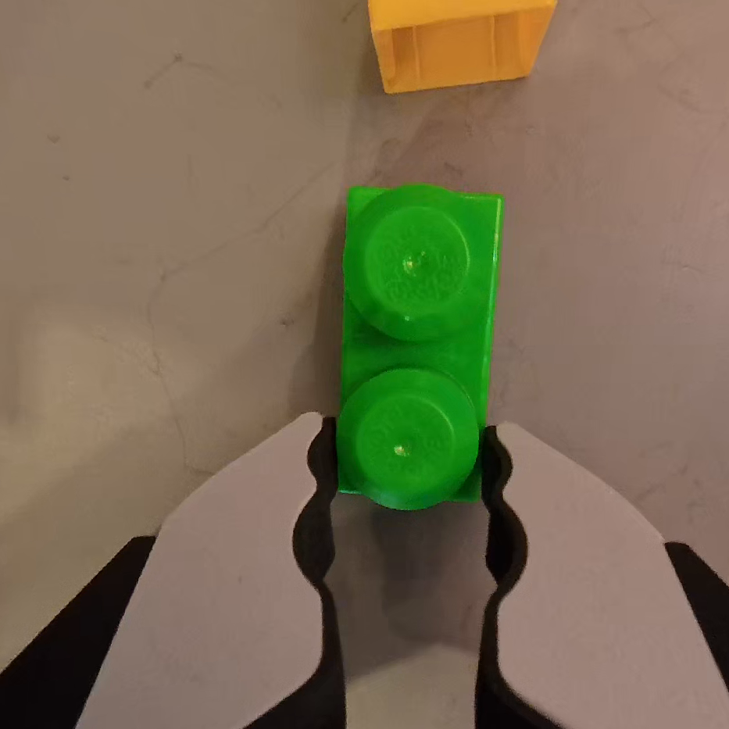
Query: Can you tell if the surface at 62,483 is more than 28 centimetres away from the camera?
a. Yes
b. No
Result: b. No
Query: How far into the scene is the surface at 130,131, counting from the camera?
a. 26.6 centimetres
b. 15.8 centimetres
c. 9.4 centimetres
d. 5.6 centimetres
Result: b. 15.8 centimetres
Query: Please tell me the depth of the surface at 220,197 as seen from the camera.
a. 31.7 centimetres
b. 131.1 centimetres
c. 64.5 centimetres
d. 15.6 centimetres
Result: d. 15.6 centimetres
Query: Tell me the distance between the camera and the surface at 366,711.
a. 6.3 centimetres
b. 15.8 centimetres
c. 9.9 centimetres
Result: b. 15.8 centimetres
Query: What's the range from the camera to the surface at 134,376?
a. 16.1 centimetres
b. 56.4 centimetres
c. 30.1 centimetres
d. 8.6 centimetres
Result: a. 16.1 centimetres
Query: Checking: how far is the surface at 611,51 from my camera right now?
a. 9.2 centimetres
b. 5.9 centimetres
c. 14.4 centimetres
Result: c. 14.4 centimetres
Query: Check: the surface at 141,640 nearer than 4.2 centimetres to camera?
a. No
b. Yes
Result: a. No
Query: Distance from the surface at 366,711 to the surface at 611,51?
a. 10.6 centimetres
b. 16.9 centimetres
Result: b. 16.9 centimetres
